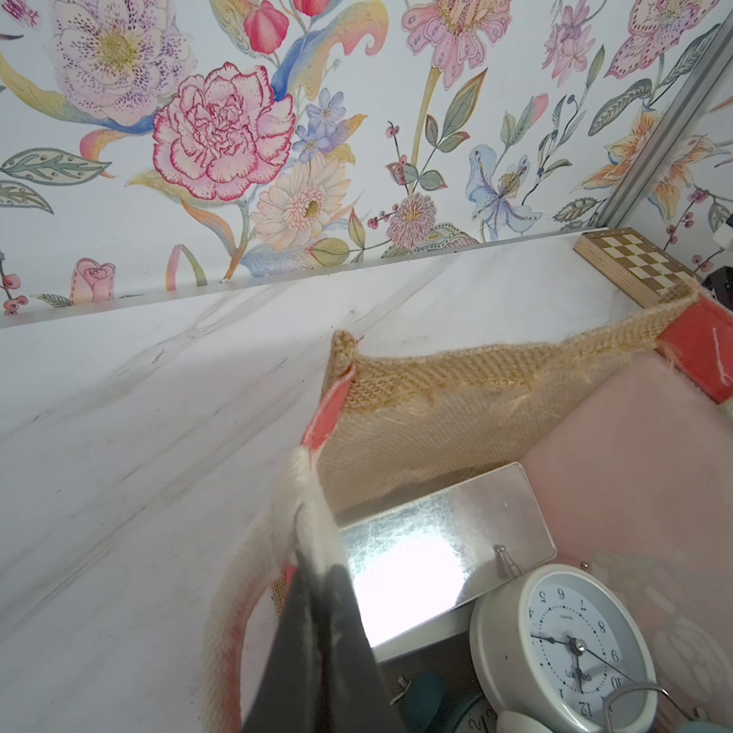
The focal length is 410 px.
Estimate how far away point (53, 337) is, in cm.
43.1
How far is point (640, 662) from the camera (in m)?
0.206
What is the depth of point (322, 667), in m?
0.073
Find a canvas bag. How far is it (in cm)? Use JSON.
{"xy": [722, 478], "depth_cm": 18.5}
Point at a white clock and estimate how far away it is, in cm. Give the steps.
Location: (558, 646)
Endpoints: (484, 692), (632, 618)
Size in the image = √((632 - 484)² + (692 - 618)²) = 165 px
Actual size ≈ 8.4 cm
Depth = focal length · actual size / size in the image = 410 · 8.4 / 165 = 20.9 cm
